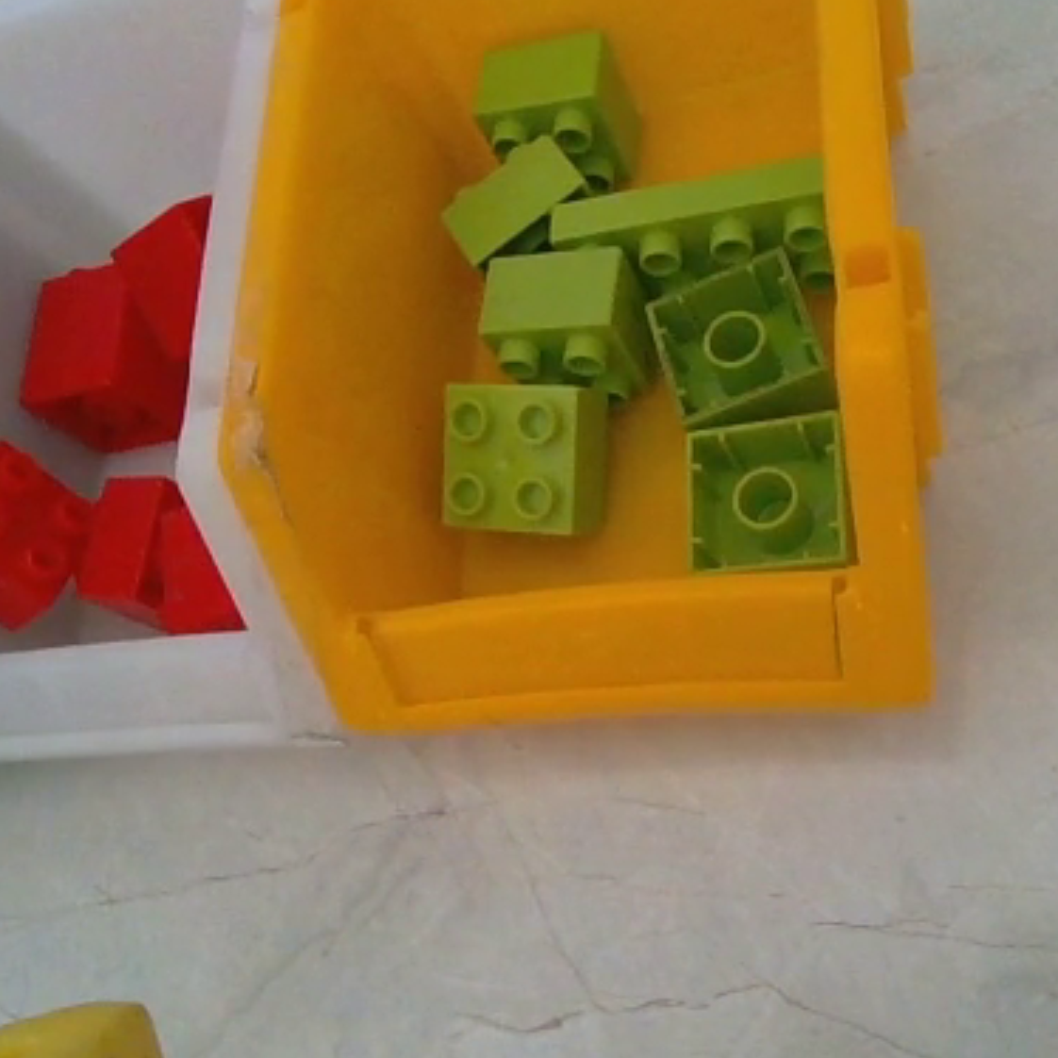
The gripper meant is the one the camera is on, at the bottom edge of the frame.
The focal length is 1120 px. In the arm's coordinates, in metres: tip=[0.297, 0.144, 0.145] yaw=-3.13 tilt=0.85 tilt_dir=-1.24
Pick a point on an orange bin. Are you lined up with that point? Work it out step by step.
Orange bin: pixel (753, 55)
Going straight down, the gripper lands at: (856, 1035)
Gap right in the image: about -0.003 m
Gap up in the image: about 0.215 m
Image right, in the arm's axes = (cos(yaw), sin(yaw)) = (cos(-3.13), sin(-3.13)) = (-1.000, -0.012)
Image up, in the arm's axes = (-sin(yaw), cos(yaw)) = (0.012, -1.000)
Move = gap right * image right + gap up * image up = -0.003 * (-1.000, -0.012) + 0.215 * (0.012, -1.000) = (0.006, -0.215) m
Goal = tip + move = (0.297, 0.144) + (0.006, -0.215) = (0.303, -0.071) m
Distance to move = sqrt(0.006^2 + (-0.215)^2) = 0.215 m
Lined up (within 0.02 m)? 0.215 >= 0.02, so no
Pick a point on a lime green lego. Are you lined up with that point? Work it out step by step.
Lime green lego: pixel (521, 448)
Going straight down, the gripper lands at: (856, 1035)
Gap right in the image: about -0.057 m
Gap up in the image: about 0.120 m
Image right, in the arm's axes = (cos(yaw), sin(yaw)) = (cos(-3.13), sin(-3.13)) = (-1.000, -0.012)
Image up, in the arm's axes = (-sin(yaw), cos(yaw)) = (0.012, -1.000)
Move = gap right * image right + gap up * image up = -0.057 * (-1.000, -0.012) + 0.120 * (0.012, -1.000) = (0.058, -0.119) m
Goal = tip + move = (0.297, 0.144) + (0.058, -0.119) = (0.355, 0.025) m
Distance to move = sqrt(0.058^2 + (-0.119)^2) = 0.132 m
Lined up (within 0.02 m)? 0.132 >= 0.02, so no
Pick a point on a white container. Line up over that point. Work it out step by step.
White container: pixel (57, 111)
Going straight down, the gripper lands at: (856, 1035)
Gap right in the image: about -0.174 m
Gap up in the image: about 0.223 m
Image right, in the arm's axes = (cos(yaw), sin(yaw)) = (cos(-3.13), sin(-3.13)) = (-1.000, -0.012)
Image up, in the arm's axes = (-sin(yaw), cos(yaw)) = (0.012, -1.000)
Move = gap right * image right + gap up * image up = -0.174 * (-1.000, -0.012) + 0.223 * (0.012, -1.000) = (0.177, -0.221) m
Goal = tip + move = (0.297, 0.144) + (0.177, -0.221) = (0.474, -0.077) m
Distance to move = sqrt(0.177^2 + (-0.221)^2) = 0.283 m
Lined up to begin with (within 0.02 m)? 0.283 >= 0.02, so no
